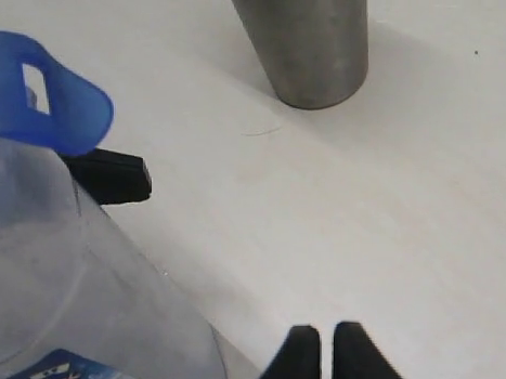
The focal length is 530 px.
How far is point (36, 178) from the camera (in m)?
0.122
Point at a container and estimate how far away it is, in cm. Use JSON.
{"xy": [70, 326], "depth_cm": 13.7}
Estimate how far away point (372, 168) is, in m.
0.287
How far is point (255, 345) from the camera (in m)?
0.250
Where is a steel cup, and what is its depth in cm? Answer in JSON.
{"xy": [306, 49], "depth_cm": 27.1}
